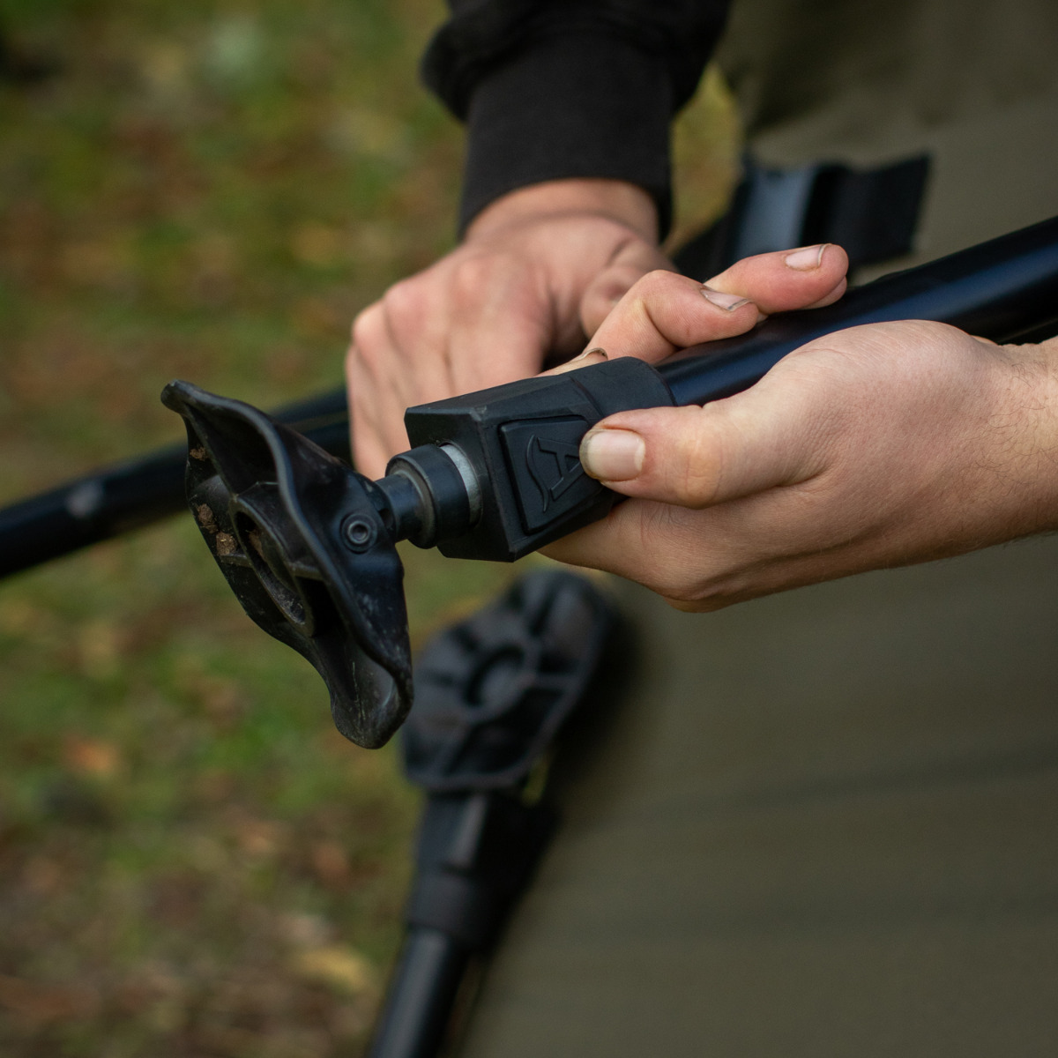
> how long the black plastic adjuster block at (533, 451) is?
Roughly 6.4 centimeters.
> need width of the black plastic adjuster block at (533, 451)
My estimate is 3.9 centimeters.
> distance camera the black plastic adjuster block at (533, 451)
37.7 centimeters or so.
